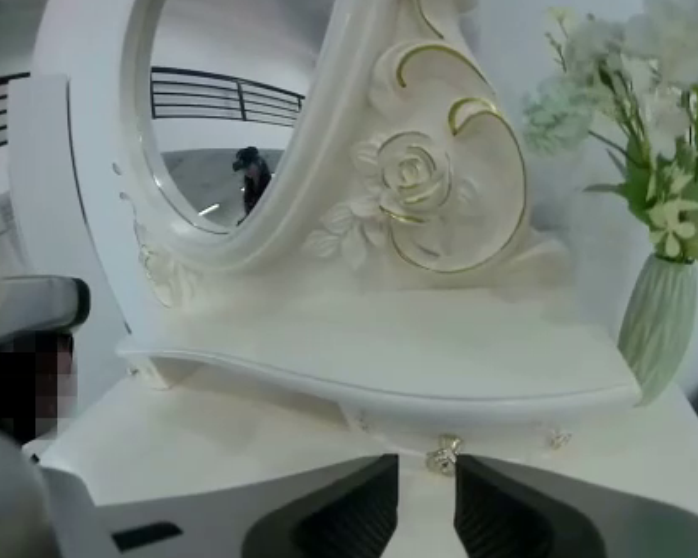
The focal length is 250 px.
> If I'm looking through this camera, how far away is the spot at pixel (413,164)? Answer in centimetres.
Roughly 17.7 centimetres from the viewpoint.
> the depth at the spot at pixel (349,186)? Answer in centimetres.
About 22.8 centimetres from the camera.
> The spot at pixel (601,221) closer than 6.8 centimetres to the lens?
no
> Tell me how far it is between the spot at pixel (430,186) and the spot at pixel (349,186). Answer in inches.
Around 3.1 inches.
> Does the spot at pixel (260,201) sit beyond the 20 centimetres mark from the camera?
yes
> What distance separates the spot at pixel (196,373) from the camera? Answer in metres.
The camera is 0.413 metres from the spot at pixel (196,373).
